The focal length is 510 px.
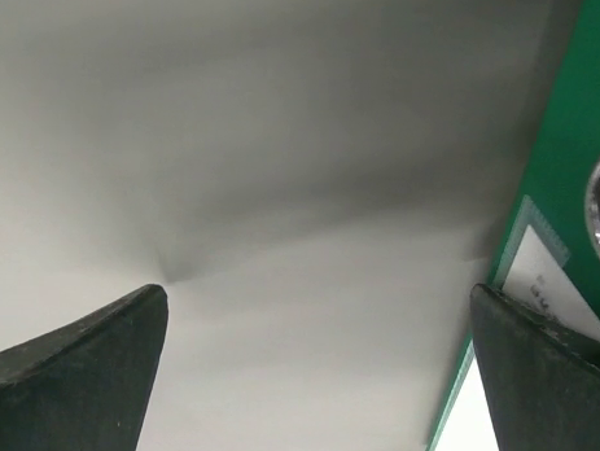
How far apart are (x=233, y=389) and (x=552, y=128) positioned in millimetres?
159

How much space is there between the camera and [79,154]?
122 millimetres

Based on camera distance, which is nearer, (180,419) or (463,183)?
(463,183)

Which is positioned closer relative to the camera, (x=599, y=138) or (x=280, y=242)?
(x=599, y=138)

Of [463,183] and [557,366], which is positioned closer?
[557,366]

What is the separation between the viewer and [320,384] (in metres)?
0.213

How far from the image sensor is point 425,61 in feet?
0.352

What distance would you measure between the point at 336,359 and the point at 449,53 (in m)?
0.129

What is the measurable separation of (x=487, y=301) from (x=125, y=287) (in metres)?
0.107

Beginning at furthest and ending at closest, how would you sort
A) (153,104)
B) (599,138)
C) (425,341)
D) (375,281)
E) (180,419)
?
(180,419)
(425,341)
(375,281)
(153,104)
(599,138)

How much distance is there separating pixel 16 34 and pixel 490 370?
13.1cm

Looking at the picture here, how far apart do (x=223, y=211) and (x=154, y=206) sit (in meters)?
0.018

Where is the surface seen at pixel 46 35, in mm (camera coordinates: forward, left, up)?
(101, 49, 37)

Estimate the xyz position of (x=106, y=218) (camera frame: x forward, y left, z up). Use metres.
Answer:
(0.137, 0.051, 0.002)

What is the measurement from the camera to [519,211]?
130 millimetres

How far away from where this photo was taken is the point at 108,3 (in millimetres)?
97

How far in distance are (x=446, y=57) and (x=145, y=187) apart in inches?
3.08

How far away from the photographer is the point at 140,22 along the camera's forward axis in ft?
0.326

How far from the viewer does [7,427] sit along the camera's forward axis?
0.255ft

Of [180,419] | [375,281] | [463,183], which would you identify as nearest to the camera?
[463,183]

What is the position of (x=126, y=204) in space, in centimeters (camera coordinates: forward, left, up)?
(13.4, 4.5, 0.6)

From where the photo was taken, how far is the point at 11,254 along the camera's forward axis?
146 millimetres

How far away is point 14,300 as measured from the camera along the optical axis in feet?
0.529
